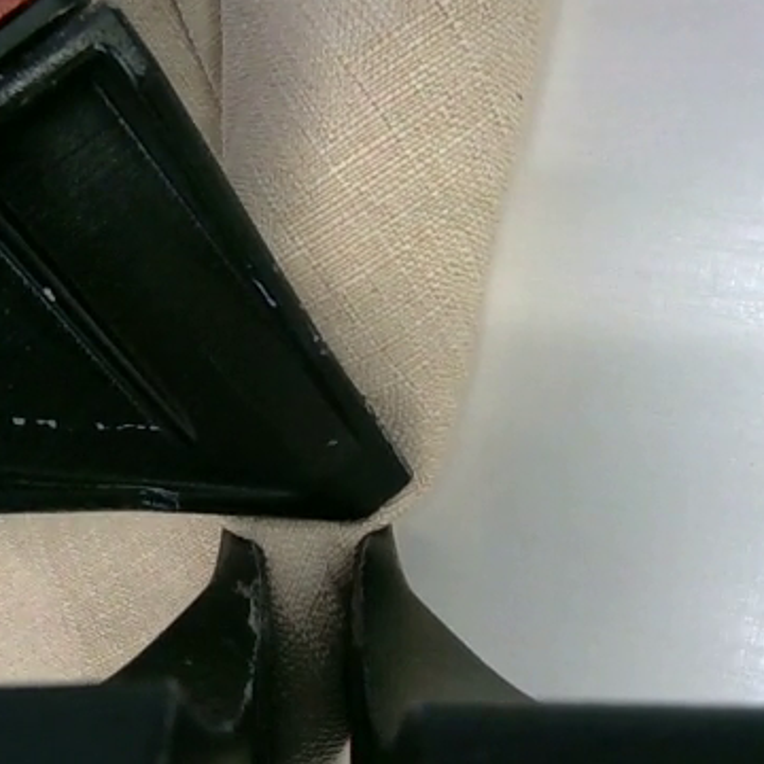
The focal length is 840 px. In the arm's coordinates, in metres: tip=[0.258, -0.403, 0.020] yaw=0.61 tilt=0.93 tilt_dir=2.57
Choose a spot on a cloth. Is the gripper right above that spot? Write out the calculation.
Cloth: at (351, 58)
Spot straight below the gripper: (337, 528)
Gap right in the image: about 0.009 m
Gap up in the image: about 0.083 m
Image right, in the arm's axes = (cos(yaw), sin(yaw)) = (cos(0.61), sin(0.61)) = (0.820, 0.573)
Image up, in the arm's axes = (-sin(yaw), cos(yaw)) = (-0.573, 0.820)
Move = gap right * image right + gap up * image up = 0.009 * (0.820, 0.573) + 0.083 * (-0.573, 0.820) = (-0.040, 0.073) m
New position = tip + move = (0.258, -0.403) + (-0.040, 0.073) = (0.218, -0.330) m
Length of the move = sqrt((-0.040)^2 + 0.073^2) = 0.083 m
Lined up (within 0.02 m)? 0.083 >= 0.02, so no
